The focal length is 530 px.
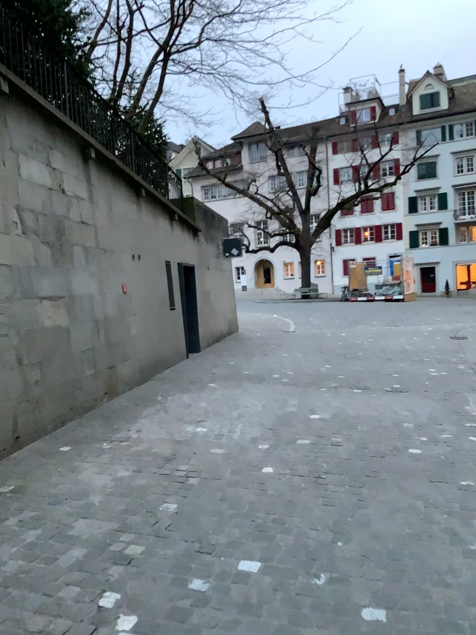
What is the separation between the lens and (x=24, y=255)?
4.91 meters

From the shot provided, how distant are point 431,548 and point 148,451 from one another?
92.5 inches

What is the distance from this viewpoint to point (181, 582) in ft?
7.81

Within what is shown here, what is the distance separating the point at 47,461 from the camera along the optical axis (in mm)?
4125

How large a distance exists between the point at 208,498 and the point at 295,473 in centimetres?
72

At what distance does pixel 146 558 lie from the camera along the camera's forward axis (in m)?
2.61

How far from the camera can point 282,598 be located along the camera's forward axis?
2256 millimetres

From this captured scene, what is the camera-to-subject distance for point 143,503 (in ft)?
10.7

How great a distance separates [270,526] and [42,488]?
1.62m

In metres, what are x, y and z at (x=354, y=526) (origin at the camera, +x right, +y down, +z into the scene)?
(0.65, 1.18, 2.92)

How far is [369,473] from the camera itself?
3.71 m

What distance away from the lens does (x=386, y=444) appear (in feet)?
14.3

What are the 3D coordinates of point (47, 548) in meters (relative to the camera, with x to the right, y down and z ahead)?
(-0.98, 1.23, 2.74)

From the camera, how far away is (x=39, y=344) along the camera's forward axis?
4977 millimetres

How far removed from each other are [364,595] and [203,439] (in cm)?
251

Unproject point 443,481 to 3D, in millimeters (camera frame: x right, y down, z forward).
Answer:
(1385, 1142, 3547)
